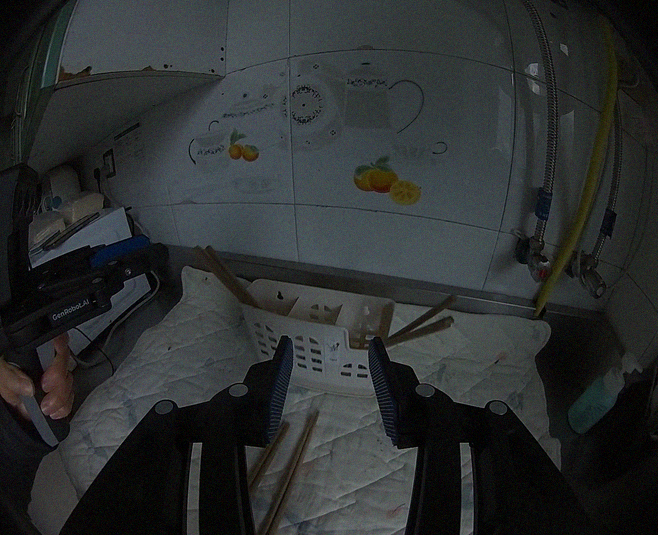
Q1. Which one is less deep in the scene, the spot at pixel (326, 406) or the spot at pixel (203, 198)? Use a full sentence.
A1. Of the spot at pixel (326, 406) and the spot at pixel (203, 198), the shallower in depth is the spot at pixel (326, 406).

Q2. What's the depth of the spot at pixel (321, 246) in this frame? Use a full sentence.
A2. Measured from the camera, the spot at pixel (321, 246) is 0.431 m away.

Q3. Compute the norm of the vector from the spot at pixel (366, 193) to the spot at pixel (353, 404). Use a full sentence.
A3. In the real scene, the spot at pixel (366, 193) and the spot at pixel (353, 404) are separated by 0.309 m, point to point.

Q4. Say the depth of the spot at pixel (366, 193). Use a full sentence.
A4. Measured from the camera, the spot at pixel (366, 193) is 0.358 m away.

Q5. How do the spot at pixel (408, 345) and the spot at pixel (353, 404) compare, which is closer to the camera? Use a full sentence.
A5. Between the spot at pixel (353, 404) and the spot at pixel (408, 345), the nearer to the camera turns out to be the spot at pixel (353, 404).

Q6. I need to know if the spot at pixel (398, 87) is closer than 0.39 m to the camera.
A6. Yep

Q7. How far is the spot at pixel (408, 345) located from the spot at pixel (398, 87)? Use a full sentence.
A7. The distance from the spot at pixel (408, 345) to the spot at pixel (398, 87) is 0.412 m.

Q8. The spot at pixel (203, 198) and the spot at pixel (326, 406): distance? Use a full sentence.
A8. The vector from the spot at pixel (203, 198) to the spot at pixel (326, 406) has a length of 0.445 m.

